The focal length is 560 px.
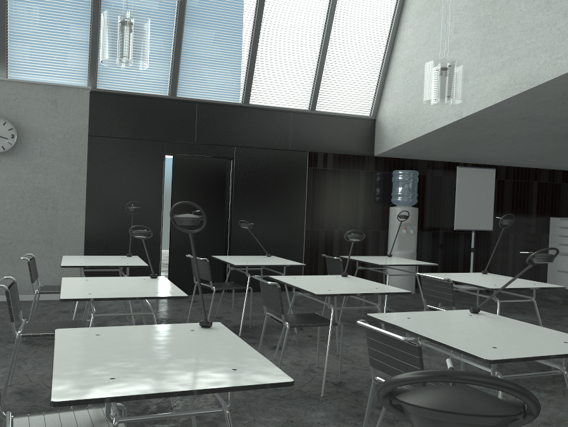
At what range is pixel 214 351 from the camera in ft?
6.70

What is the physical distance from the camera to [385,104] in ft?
26.6

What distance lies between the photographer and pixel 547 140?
302 inches

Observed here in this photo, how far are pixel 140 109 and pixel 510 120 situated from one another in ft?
14.8

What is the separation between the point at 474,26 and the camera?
6.45m

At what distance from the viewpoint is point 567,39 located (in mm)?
5240

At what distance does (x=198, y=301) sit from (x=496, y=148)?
4.69 meters

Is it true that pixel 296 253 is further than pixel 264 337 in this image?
Yes

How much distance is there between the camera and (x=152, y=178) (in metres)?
7.17

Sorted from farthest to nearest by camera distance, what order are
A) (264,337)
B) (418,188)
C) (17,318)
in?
1. (418,188)
2. (17,318)
3. (264,337)

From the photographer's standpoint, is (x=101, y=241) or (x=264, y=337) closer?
(x=264, y=337)

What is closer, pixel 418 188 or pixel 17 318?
pixel 17 318

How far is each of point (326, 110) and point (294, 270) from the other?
2.34m

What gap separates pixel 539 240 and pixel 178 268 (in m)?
6.18

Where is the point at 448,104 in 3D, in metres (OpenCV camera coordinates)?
(1.62, -1.08, 5.57)

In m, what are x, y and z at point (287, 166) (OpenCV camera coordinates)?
(0.05, -0.65, 7.86)

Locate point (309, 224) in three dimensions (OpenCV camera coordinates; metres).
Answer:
(0.36, 0.15, 7.98)

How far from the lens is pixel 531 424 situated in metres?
3.23

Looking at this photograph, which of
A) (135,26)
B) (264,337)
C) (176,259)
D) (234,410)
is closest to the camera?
(234,410)

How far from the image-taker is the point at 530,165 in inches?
366

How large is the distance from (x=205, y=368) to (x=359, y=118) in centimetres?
682

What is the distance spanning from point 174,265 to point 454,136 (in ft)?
13.1

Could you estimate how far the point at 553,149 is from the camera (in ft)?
26.8
